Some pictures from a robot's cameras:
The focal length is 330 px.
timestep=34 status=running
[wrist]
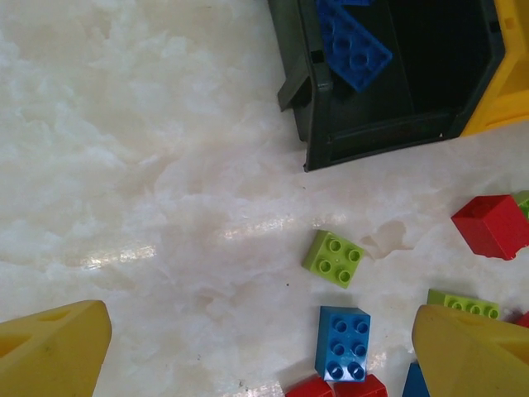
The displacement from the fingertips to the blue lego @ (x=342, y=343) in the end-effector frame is 2.3 inches right, 4.7 inches down and 3.7 inches forward.
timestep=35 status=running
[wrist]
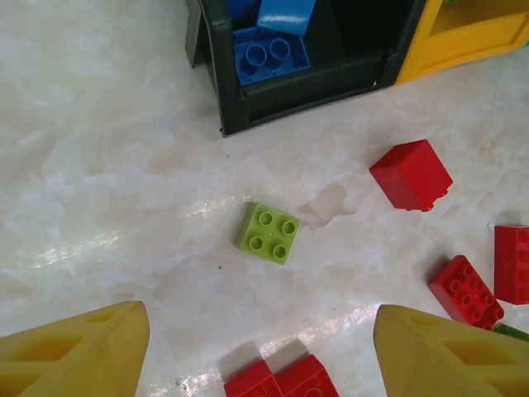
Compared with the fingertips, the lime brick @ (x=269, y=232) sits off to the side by 0.2 inches right.
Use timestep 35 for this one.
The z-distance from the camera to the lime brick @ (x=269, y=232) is 8.1 inches.
